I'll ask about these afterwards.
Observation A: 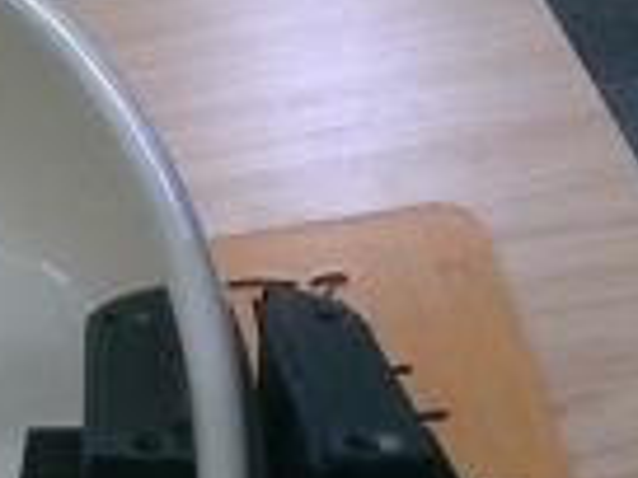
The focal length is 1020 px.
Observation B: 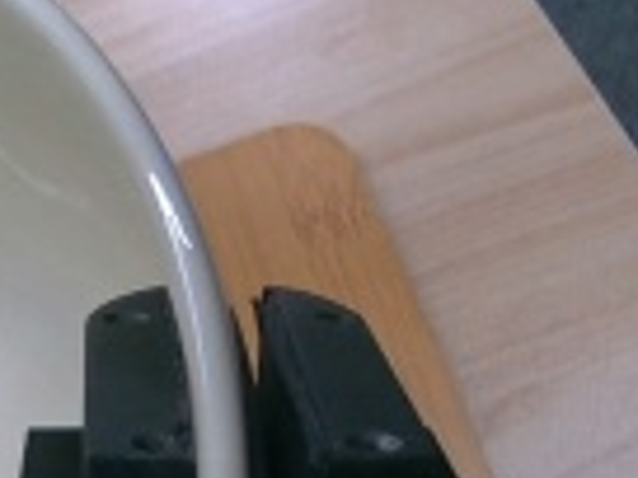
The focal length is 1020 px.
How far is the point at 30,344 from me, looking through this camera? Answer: The depth is 15.9cm.
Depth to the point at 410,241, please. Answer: Roughly 19.5cm from the viewpoint.
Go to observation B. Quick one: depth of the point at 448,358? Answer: About 18.0cm.
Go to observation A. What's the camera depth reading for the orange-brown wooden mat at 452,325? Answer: I'd estimate 26.5cm.
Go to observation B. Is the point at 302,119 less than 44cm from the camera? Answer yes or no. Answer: Yes
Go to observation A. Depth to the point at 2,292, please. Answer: The depth is 15.7cm.
